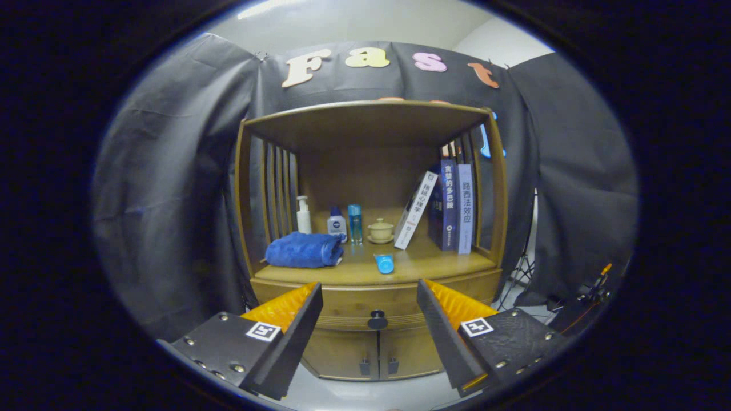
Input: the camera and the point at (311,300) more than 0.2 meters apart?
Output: no
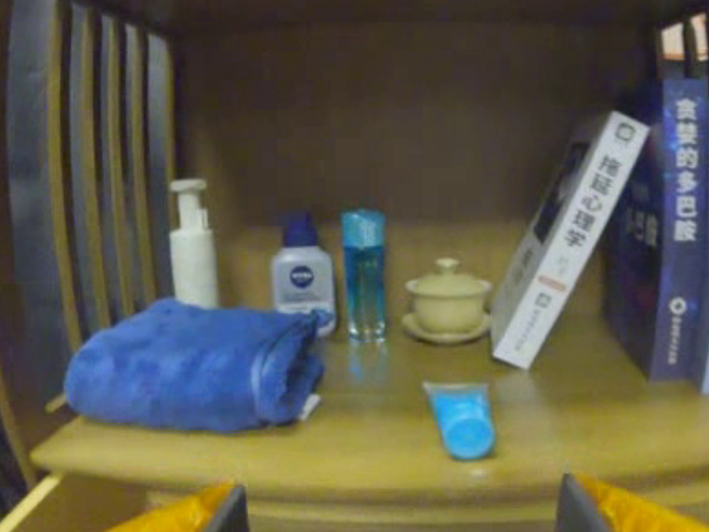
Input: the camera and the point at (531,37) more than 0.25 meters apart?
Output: yes
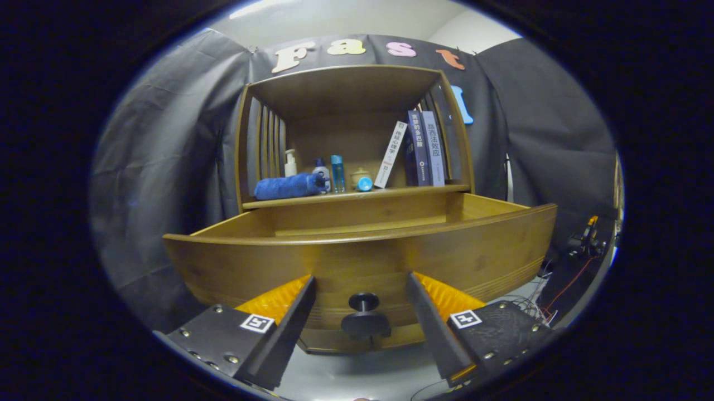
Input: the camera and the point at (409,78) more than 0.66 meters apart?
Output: no
